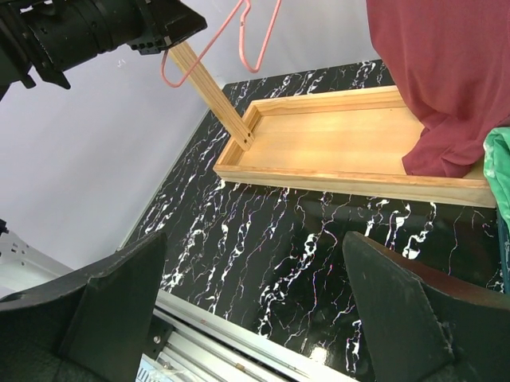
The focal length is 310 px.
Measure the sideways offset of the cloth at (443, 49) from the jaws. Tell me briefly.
Laterally, the cloth at (443, 49) lies away from the gripper tips by 24.2 centimetres right.
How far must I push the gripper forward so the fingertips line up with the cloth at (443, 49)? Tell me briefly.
Looking down the gripper's axis, the fingertips are behind the cloth at (443, 49) by 31.8 centimetres.
